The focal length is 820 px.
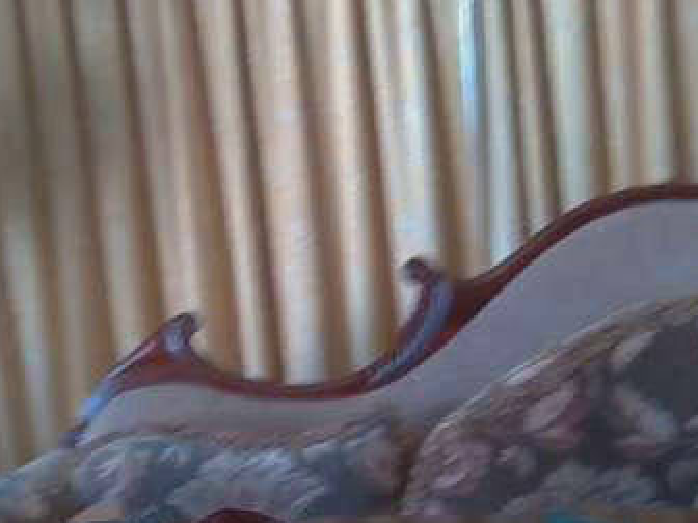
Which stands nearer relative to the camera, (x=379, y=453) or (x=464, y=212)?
(x=379, y=453)

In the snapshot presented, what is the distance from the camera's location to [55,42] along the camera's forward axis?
8.146 ft

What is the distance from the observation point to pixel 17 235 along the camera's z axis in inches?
99.57

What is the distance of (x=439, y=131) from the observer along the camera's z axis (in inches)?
90.59

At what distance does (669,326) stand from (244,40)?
1.477m

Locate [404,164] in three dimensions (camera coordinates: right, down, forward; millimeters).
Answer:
(152, -266, 2317)

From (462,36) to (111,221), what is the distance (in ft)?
3.815

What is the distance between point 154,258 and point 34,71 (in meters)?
0.678

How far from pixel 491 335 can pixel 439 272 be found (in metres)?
0.183

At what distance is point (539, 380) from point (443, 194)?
34.82 inches

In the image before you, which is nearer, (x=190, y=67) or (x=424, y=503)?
(x=424, y=503)

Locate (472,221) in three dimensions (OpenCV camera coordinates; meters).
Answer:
(0.342, -0.109, 2.302)

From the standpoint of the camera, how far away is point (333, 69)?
92.59 inches

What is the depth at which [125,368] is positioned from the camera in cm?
193.1

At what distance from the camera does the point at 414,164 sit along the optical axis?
2.307 meters

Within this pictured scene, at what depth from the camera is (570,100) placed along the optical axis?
2.290 metres

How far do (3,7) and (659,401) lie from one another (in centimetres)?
217.7

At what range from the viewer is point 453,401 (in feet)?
5.630

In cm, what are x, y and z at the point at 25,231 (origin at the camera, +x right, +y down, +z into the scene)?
(-101.4, -9.4, 252.7)

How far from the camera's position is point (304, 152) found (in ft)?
7.777

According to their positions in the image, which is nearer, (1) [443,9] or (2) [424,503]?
(2) [424,503]
